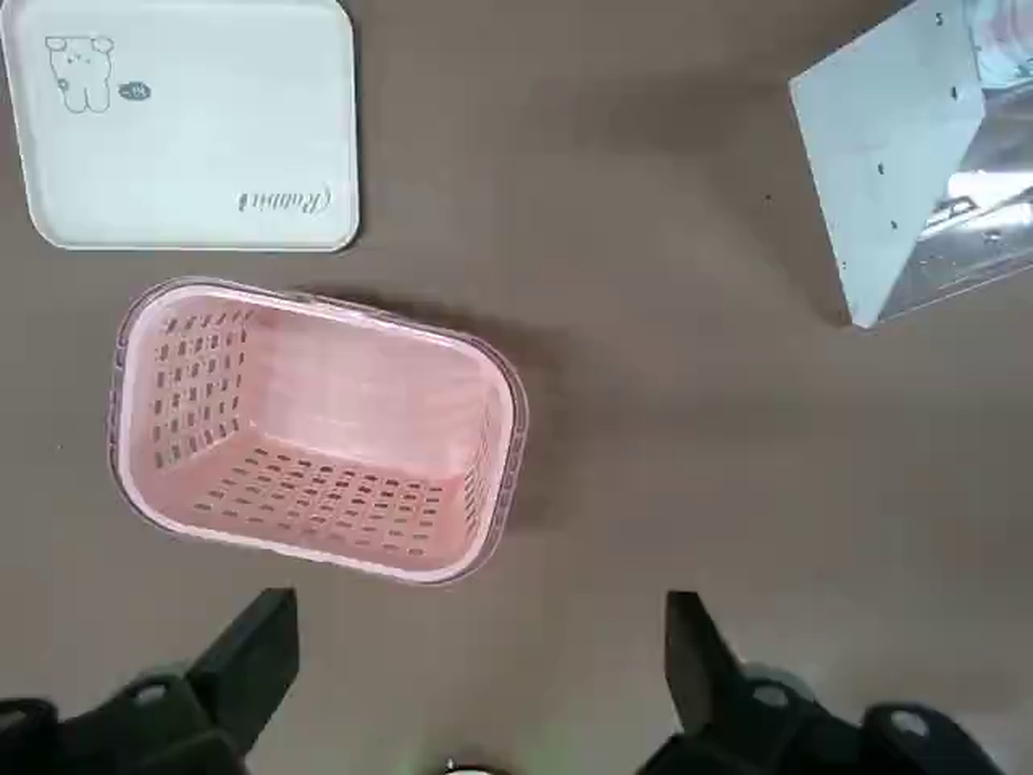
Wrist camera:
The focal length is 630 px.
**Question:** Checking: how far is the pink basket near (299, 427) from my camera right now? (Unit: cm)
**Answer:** 62.5 cm.

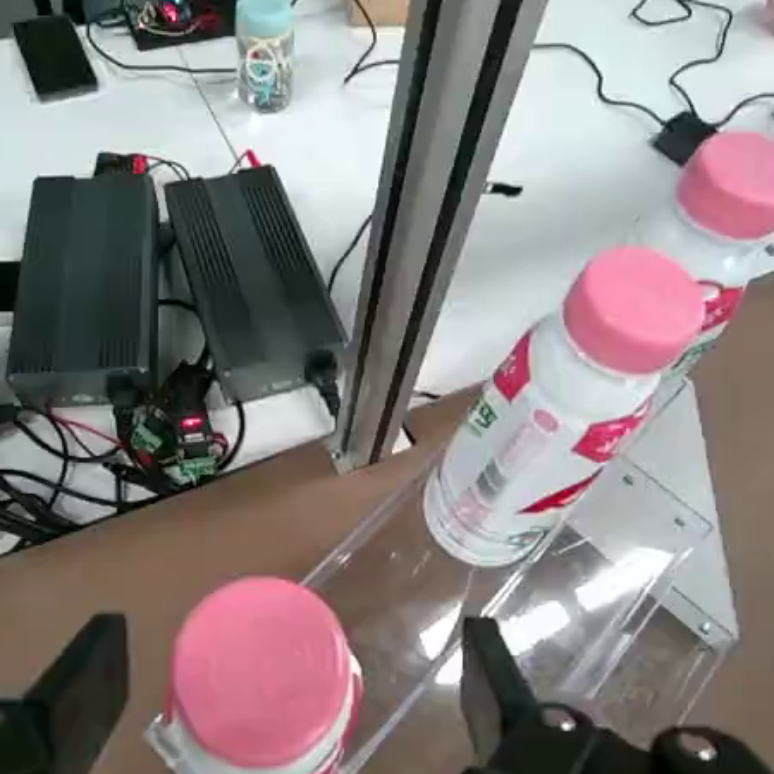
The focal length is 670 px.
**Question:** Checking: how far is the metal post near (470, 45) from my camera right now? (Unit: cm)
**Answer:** 24.5 cm.

